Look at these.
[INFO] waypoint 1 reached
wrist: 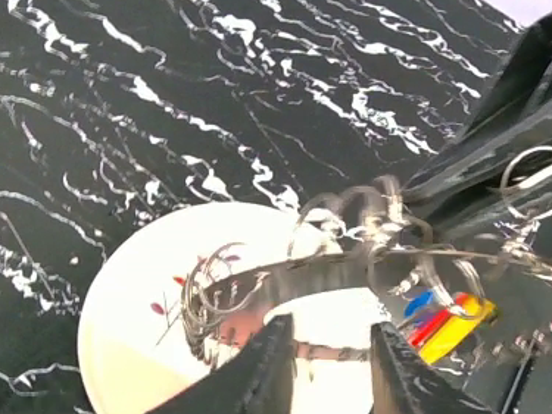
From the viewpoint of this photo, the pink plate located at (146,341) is 39.1 cm away.
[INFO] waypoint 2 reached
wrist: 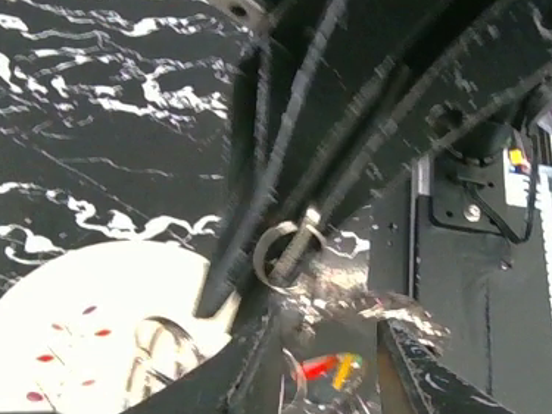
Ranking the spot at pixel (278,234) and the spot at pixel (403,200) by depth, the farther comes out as the spot at pixel (403,200).
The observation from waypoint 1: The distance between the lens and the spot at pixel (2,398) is 36.4 cm.
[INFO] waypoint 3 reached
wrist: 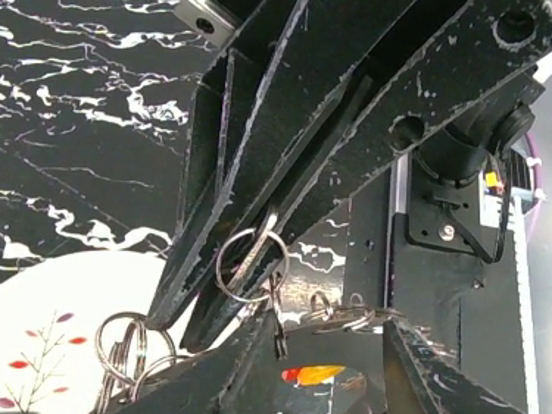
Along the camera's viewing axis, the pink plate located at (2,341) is 40.8 cm out.
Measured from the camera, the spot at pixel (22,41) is 57.1 cm away.
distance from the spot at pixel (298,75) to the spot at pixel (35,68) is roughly 49.0 cm
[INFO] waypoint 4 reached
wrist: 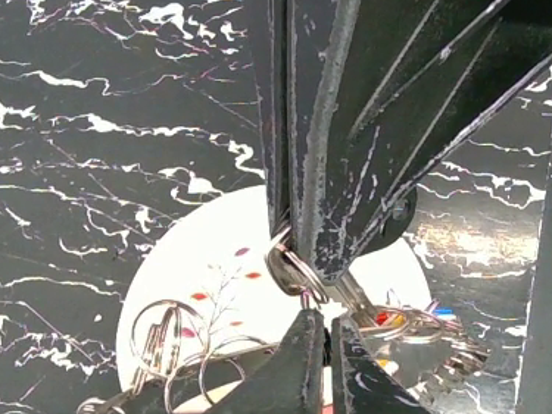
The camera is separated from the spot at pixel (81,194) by 46.8 cm.
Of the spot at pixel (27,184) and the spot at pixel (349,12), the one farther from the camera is the spot at pixel (27,184).
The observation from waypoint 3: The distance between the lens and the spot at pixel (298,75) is 12.9 cm.
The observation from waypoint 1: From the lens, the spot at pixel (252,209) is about 45.9 cm away.
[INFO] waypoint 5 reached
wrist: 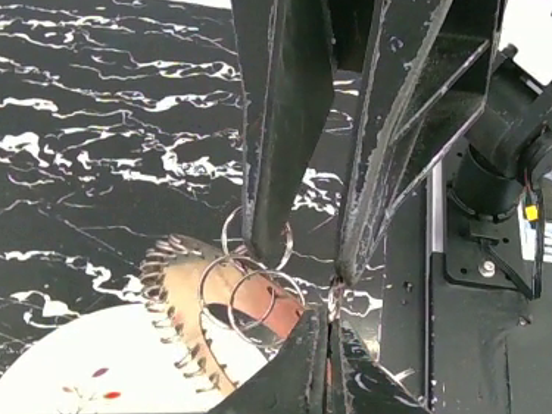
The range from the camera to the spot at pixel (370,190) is 14.1 cm.
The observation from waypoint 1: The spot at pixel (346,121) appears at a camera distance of 54.1 cm.
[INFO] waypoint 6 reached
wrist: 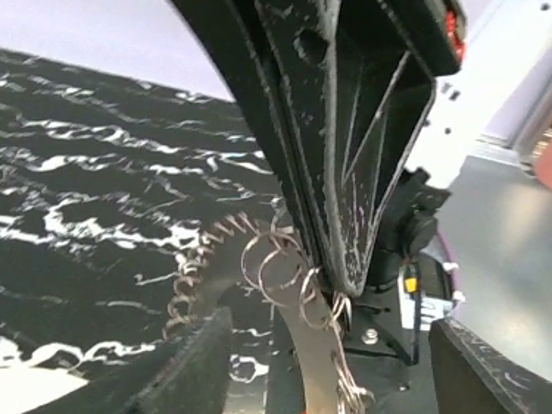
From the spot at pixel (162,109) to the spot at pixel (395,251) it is 35.2 cm.
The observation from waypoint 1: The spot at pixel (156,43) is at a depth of 54.8 cm.
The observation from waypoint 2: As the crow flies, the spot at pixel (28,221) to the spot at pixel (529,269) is 41.0 cm.
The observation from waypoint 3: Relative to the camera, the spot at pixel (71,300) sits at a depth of 43.1 cm.
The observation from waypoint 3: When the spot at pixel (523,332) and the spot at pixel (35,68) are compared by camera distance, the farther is the spot at pixel (35,68).
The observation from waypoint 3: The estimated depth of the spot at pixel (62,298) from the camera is 43.0 cm.
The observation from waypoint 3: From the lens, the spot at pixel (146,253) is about 46.8 cm away.
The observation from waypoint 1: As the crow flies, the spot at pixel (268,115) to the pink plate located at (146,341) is 23.4 cm.
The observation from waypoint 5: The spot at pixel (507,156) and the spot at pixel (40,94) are 45.4 cm apart.
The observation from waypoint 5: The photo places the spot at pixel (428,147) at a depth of 17.3 cm.
